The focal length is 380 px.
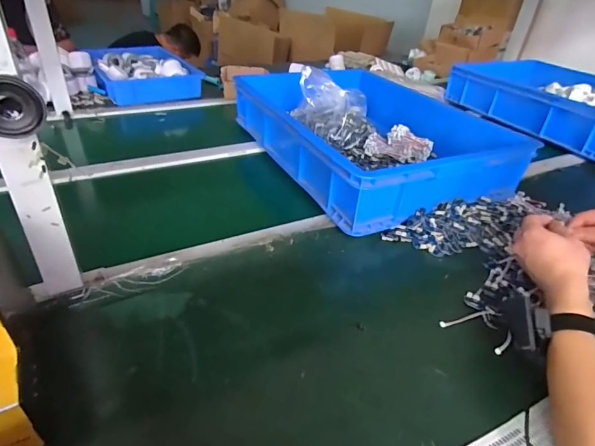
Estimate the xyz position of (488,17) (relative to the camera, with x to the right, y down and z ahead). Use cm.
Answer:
(86.7, -93.4, 175.0)

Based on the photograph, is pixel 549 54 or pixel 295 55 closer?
pixel 549 54

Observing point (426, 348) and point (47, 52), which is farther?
point (47, 52)

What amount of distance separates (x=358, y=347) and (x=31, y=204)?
41.0cm

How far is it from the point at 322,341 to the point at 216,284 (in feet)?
0.537

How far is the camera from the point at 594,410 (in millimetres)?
364

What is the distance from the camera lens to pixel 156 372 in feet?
1.363

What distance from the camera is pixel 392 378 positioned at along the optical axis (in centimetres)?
44.7

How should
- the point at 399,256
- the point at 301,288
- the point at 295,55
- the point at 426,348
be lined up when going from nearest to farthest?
the point at 426,348, the point at 301,288, the point at 399,256, the point at 295,55

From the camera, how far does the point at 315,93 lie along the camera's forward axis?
87.2 cm

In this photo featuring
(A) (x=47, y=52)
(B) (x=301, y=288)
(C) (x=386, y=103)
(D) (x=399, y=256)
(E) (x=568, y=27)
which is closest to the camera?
(B) (x=301, y=288)

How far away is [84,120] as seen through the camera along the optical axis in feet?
3.309

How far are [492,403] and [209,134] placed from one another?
3.627ft

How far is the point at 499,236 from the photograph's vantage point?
0.677 meters

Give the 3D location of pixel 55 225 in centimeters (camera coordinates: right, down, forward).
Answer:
(-27.9, 0.3, 42.4)

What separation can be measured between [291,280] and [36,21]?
2.833ft

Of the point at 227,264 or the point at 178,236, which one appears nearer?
the point at 227,264

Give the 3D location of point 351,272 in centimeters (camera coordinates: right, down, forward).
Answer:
(8.2, 7.6, 58.3)

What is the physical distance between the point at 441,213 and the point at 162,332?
50.7cm

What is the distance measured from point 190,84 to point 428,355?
1.009 m

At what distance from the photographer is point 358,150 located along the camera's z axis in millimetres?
899

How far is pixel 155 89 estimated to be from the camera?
1.092 m

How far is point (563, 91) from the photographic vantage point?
1102mm
